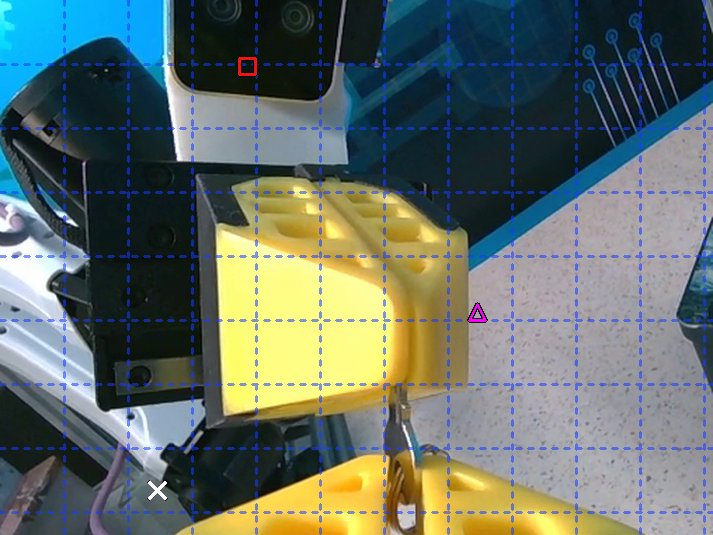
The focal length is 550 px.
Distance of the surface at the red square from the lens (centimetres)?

14.3

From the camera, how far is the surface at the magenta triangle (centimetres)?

61.5

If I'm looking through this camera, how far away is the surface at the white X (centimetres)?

68.4

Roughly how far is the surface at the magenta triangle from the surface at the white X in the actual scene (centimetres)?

44.8

